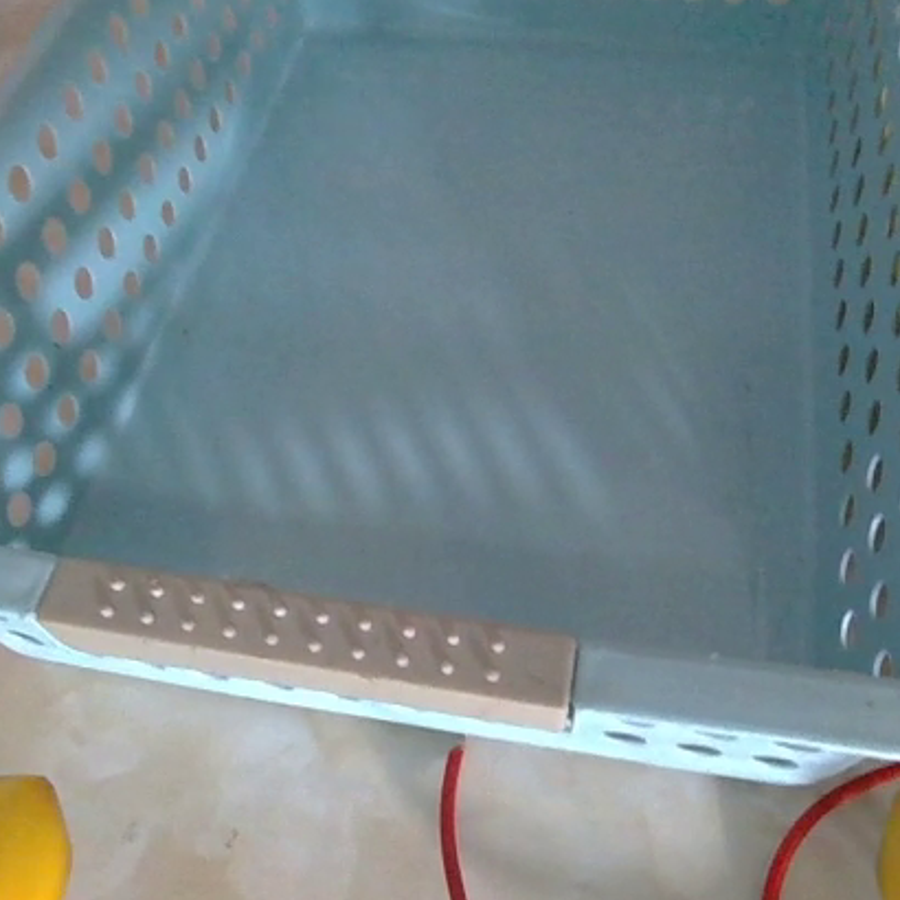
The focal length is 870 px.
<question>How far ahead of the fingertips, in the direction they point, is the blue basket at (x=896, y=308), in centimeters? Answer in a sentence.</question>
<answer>The fingertips would draw even with the blue basket at (x=896, y=308) after a forward move of 11.8cm.</answer>
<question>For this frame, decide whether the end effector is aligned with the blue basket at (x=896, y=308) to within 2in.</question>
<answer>No</answer>
